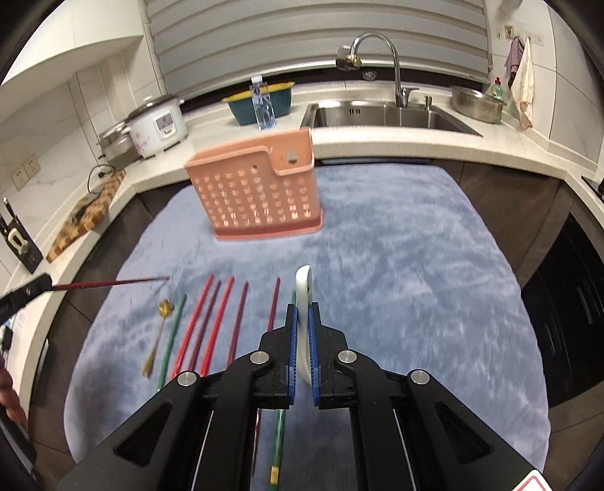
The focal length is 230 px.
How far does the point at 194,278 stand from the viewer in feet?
1.06

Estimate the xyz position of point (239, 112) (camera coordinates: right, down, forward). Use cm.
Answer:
(-22.3, -49.9, 69.4)

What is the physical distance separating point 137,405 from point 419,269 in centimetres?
39.9

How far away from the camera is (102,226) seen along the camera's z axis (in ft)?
1.59

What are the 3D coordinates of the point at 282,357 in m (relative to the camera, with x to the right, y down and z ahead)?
(-0.007, 0.035, 0.074)

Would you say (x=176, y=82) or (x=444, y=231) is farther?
(x=176, y=82)

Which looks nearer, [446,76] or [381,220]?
[381,220]

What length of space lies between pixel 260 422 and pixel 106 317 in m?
0.33

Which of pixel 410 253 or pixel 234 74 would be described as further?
pixel 234 74

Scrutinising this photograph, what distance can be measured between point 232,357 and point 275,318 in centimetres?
6.7

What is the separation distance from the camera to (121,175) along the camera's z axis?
0.66m

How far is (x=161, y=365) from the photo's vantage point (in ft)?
0.76

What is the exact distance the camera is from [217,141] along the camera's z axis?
66.8 centimetres

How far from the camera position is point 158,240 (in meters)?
0.42

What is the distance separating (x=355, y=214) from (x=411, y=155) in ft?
0.90

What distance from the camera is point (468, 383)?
0.532 feet

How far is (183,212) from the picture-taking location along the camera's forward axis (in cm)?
48.5

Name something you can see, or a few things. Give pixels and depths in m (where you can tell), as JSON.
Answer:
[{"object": "pink perforated utensil holder", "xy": [261, 193], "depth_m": 0.312}, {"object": "white spoon", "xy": [304, 302]}, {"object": "chopstick", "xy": [113, 282]}, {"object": "rice cooker", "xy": [158, 125], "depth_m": 0.665}, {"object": "gold spoon", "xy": [158, 336], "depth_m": 0.260}, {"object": "white counter", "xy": [378, 145], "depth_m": 0.482}]
